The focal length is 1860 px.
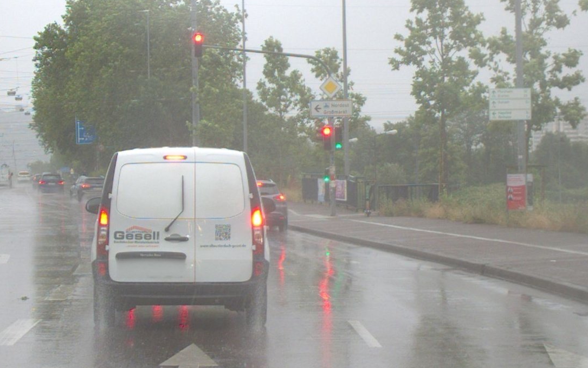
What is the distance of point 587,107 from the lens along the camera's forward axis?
1955 inches

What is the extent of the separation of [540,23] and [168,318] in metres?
33.1

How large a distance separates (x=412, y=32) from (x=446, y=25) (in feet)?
3.72

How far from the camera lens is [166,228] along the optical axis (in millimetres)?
17627

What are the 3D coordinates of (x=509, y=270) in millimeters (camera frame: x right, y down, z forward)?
(3246, 1300, 28199)

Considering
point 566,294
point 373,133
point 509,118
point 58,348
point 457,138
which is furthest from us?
point 373,133

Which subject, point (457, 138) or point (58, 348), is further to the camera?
point (457, 138)

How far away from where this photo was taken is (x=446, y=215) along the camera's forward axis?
2151 inches

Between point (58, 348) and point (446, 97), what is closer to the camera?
point (58, 348)

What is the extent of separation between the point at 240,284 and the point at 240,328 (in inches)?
16.4

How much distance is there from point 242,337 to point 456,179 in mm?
43127

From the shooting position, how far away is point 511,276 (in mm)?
27088

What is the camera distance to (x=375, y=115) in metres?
66.6

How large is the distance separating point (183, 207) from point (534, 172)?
2763cm

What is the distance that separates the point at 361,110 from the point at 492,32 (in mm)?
7764

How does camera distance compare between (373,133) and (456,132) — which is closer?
(456,132)

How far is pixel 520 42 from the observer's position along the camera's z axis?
4948 cm

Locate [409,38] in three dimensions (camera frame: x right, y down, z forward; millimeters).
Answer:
(3724, -4671, 60247)

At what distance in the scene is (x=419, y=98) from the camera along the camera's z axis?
66.5m

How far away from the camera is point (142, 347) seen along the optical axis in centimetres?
1787

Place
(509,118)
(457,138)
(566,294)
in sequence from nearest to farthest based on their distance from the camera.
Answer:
1. (566,294)
2. (509,118)
3. (457,138)

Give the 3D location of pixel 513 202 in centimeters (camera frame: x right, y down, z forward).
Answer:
(560, 46, 4768)

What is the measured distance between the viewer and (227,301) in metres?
17.9
